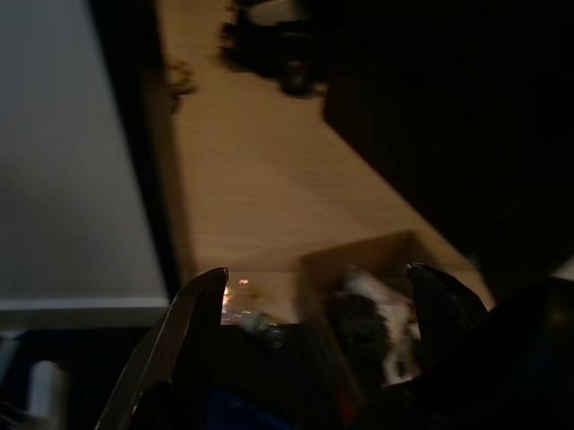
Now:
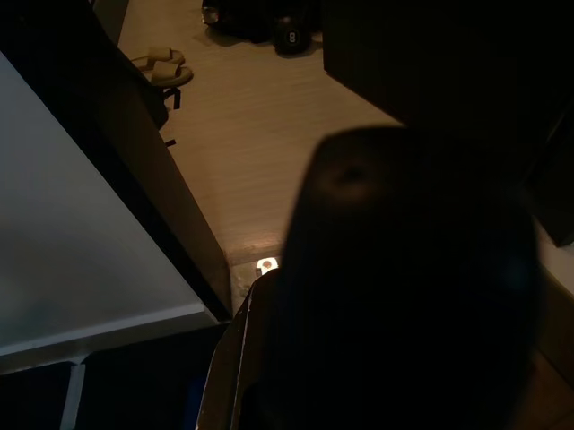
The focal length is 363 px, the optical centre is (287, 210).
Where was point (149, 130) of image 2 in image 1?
[168, 114]
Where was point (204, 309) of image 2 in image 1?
[166, 305]
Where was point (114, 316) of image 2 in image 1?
[69, 293]
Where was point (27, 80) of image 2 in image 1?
[96, 26]
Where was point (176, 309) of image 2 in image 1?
[136, 299]
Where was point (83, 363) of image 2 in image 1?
[17, 339]
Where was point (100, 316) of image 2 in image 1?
[54, 289]
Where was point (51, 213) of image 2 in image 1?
[57, 162]
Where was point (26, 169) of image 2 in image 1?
[53, 111]
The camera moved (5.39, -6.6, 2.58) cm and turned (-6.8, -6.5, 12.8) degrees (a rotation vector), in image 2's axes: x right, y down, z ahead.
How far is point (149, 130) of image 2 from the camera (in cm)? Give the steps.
Match in image 1: (168, 114)
Lens distortion: small
Corrected for the turn = (168, 114) rotated by (6.8, 6.5, -12.8) degrees = (186, 95)
Parallax in x = 186 - 149 = 37 px
Pixels from centre = 186 - 287 = -101 px
Depth = (focal length · move right - pixels from centre · move ahead) / parallax = (363 · 5.39 - (-101) · 2.58) / 37 = (1956.57 - (-260.58)) / 37 = 2217.15 / 37 = 59.9 cm
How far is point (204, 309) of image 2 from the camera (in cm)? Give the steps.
Match in image 1: (166, 305)
Lens distortion: small
Corrected for the turn = (166, 305) rotated by (6.8, 6.5, -12.8) degrees = (230, 277)
Parallax in y = 277 - 309 = -32 px
Pixels from centre = 277 - 210 = 67 px
Depth = (focal length · move down - pixels from centre · move ahead) / parallax = (363 · (-6.6) - 67 · 2.58) / (-32) = (-2395.8 - 172.86) / (-32) = -2568.66 / (-32) = 80.3 cm
